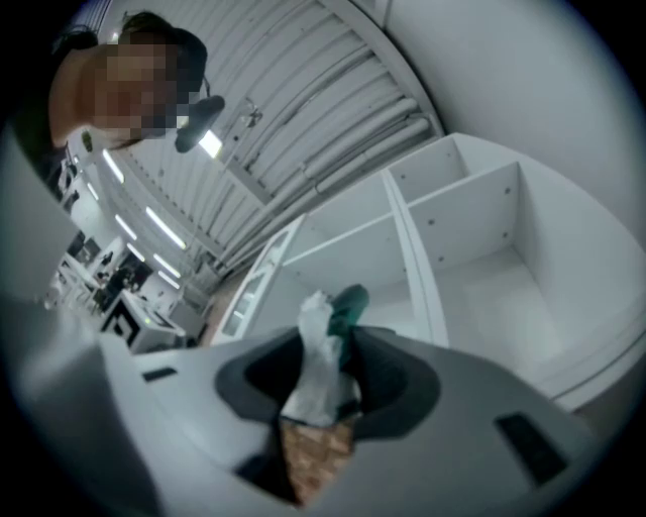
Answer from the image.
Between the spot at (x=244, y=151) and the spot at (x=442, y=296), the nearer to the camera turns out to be the spot at (x=442, y=296).
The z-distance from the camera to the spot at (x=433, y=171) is 429 mm.
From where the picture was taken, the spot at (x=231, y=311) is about 515 mm away.
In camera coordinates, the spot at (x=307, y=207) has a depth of 1418 mm.
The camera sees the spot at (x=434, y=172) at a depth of 429 mm.
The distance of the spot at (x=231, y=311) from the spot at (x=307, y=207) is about 1142 mm.
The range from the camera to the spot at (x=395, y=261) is 377 mm.
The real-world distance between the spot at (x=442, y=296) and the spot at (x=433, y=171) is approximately 420 mm.
